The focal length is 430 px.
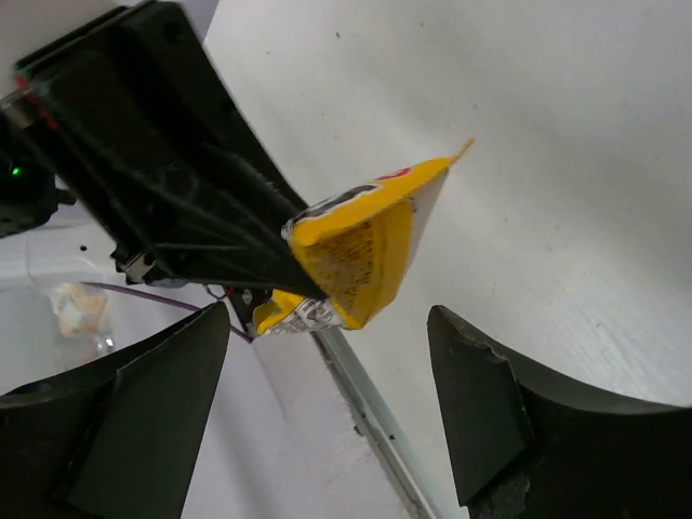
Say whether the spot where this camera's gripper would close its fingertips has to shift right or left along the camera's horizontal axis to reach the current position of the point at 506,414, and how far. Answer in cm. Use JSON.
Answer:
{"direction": "right", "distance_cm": 3.6}

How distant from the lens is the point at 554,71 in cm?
29.4

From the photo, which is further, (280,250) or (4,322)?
(4,322)

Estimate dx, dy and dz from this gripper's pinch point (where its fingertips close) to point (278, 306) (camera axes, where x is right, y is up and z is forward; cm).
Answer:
(-2.5, -0.2, 4.3)

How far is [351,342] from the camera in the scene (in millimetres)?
434

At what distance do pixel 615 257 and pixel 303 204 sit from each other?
0.214 m

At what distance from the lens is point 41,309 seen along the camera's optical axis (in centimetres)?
100.1

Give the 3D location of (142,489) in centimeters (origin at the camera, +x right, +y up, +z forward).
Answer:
(-4.2, -4.6, 8.5)

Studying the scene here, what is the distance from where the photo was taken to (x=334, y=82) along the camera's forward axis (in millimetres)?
442

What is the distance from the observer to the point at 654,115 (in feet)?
0.837

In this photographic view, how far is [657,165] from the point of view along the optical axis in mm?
254

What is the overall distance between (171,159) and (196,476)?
680mm

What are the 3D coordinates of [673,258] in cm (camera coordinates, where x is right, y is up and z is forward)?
(19.6, 0.4, 25.0)

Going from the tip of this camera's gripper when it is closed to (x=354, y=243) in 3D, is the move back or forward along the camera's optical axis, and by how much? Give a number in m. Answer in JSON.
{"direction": "back", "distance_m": 0.025}

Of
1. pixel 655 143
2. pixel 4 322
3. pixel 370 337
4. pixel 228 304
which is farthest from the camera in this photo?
pixel 4 322

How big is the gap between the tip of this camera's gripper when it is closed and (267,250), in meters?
0.038

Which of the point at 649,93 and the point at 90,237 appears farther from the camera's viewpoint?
the point at 90,237

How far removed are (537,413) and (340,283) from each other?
0.267 feet

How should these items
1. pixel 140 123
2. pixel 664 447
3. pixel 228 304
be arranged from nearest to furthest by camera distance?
pixel 664 447 < pixel 140 123 < pixel 228 304

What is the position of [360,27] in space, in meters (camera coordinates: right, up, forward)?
(0.014, 0.236, 0.415)

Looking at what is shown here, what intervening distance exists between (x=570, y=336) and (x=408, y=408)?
0.160 meters

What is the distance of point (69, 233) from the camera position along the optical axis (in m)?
0.432

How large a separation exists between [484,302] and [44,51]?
30.4 centimetres

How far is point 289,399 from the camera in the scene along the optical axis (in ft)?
1.667

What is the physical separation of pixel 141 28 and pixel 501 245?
0.268 meters

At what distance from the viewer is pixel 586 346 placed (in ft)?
0.932

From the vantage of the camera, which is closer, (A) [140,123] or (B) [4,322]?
(A) [140,123]
